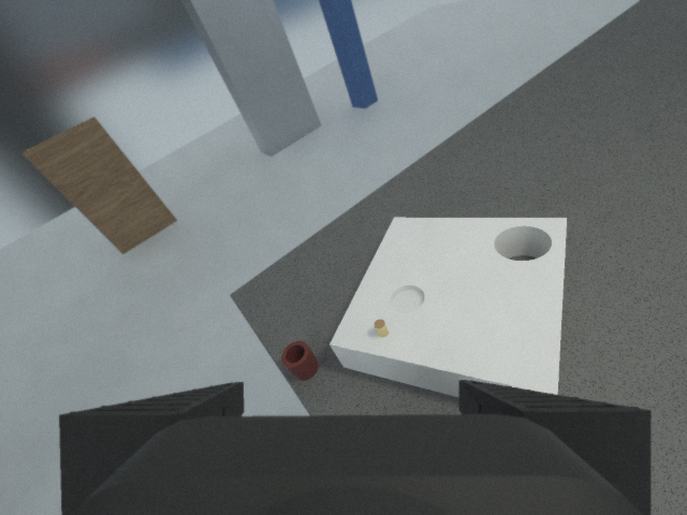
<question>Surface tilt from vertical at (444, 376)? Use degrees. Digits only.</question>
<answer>1</answer>
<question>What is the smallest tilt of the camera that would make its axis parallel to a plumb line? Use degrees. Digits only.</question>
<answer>51</answer>
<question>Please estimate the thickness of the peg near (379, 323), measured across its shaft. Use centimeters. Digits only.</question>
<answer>1.0</answer>
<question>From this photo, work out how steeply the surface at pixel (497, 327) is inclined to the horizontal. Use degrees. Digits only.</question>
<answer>0</answer>
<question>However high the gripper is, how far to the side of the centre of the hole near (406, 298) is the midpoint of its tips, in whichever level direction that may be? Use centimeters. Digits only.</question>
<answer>16.0</answer>
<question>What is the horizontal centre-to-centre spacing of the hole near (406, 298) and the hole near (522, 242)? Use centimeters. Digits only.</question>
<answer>12.4</answer>
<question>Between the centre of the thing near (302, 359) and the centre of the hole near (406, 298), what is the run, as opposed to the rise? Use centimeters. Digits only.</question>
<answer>12.3</answer>
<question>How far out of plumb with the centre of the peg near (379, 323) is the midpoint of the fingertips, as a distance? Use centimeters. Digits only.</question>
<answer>12.6</answer>
